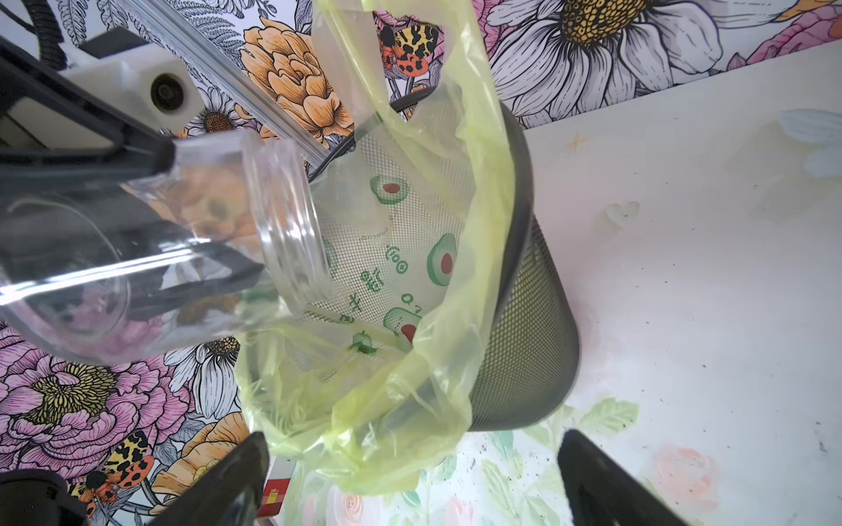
The side offset from the fingertips to the jar works out to ten centimetres to the left.
Looking through the wrist camera, the vertical separation between the gripper's forward line and the jar is four centimetres up.
Along where the gripper points, the separation between its tips and the jar is four centimetres.
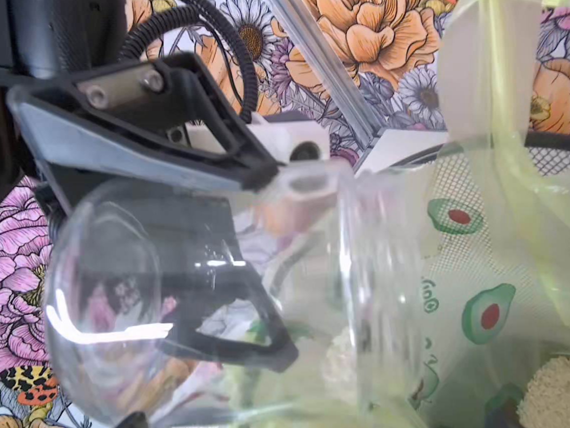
The side offset from the fingertips to the rice works out to twenty-two centimetres to the right.
Along where the gripper points, the separation between its tips and the rice is fourteen centimetres.
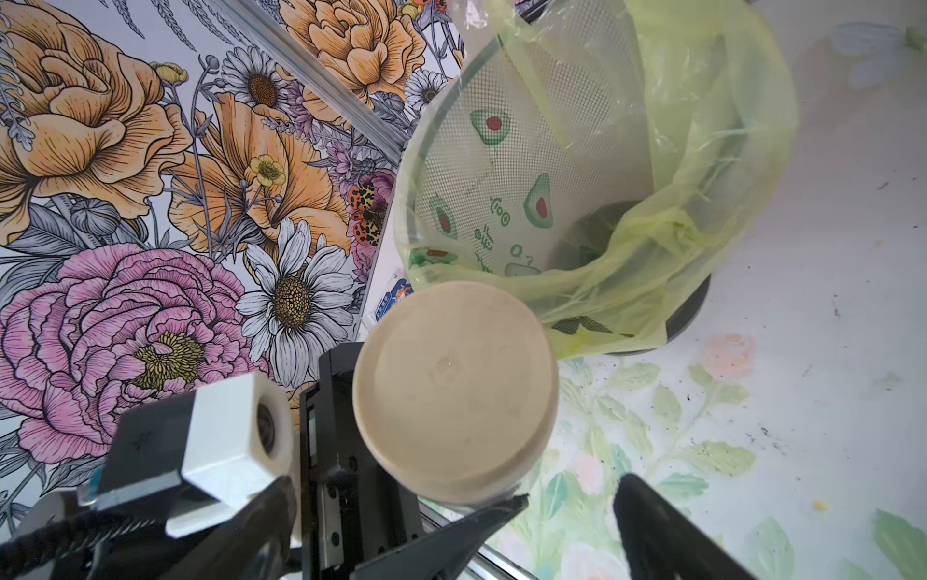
The side offset from the fingertips to the yellow-green bag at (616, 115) works out to fifteen centimetres to the right.
Along where the gripper points, the separation between its tips and the beige lid is four centimetres.
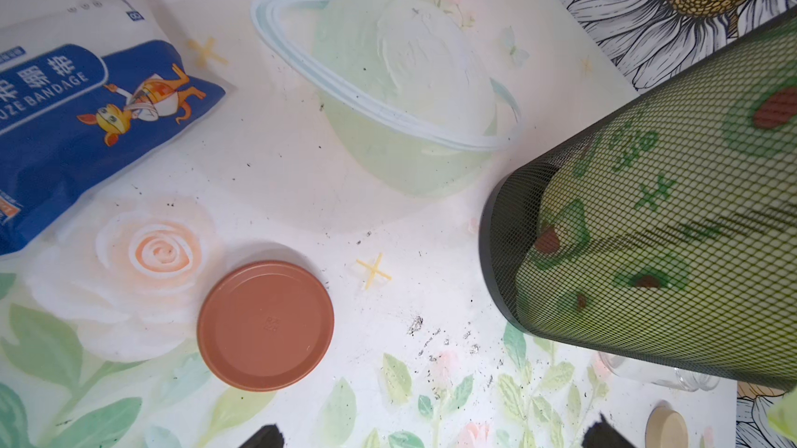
The side offset from the fingertips to the copper-orange lid works out to eleven centimetres to the left.
Along where the gripper points, the separation between its tips and the blue gauze pack is twelve centimetres.
